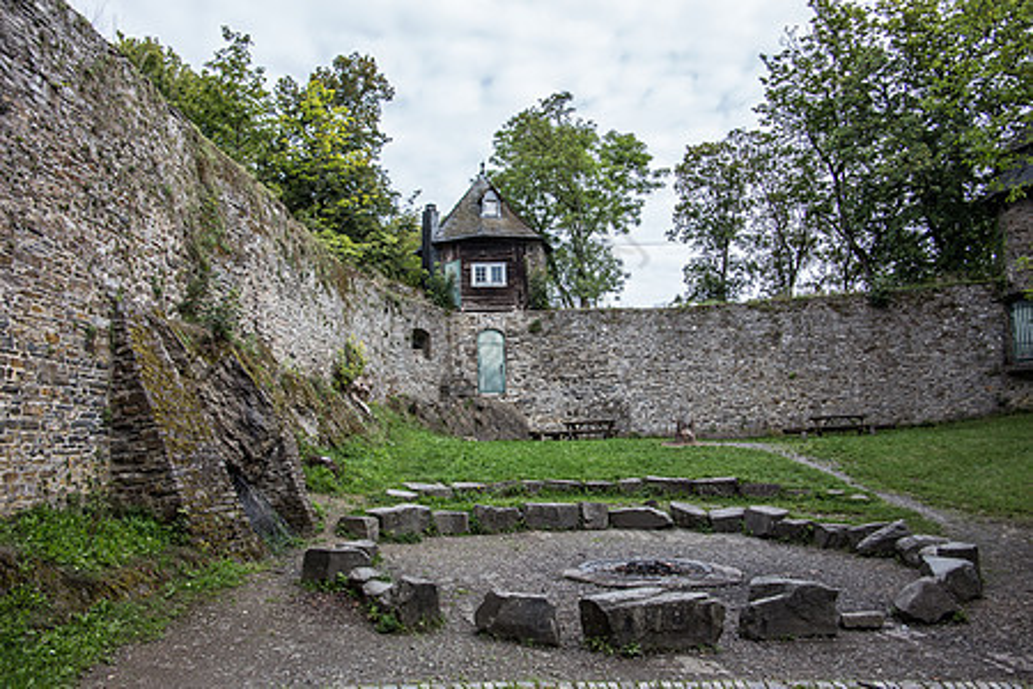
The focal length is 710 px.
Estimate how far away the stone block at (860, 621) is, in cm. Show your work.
Edge pixels: (839, 621), (886, 620)
Real span ≈ 37.0 cm
Apparent span = sqrt((886 - 839)^2 + (621 - 620)^2) = 47 px
Distance = focal length * real span / apparent span = 710 * 37.0 / 47 = 558.9 cm
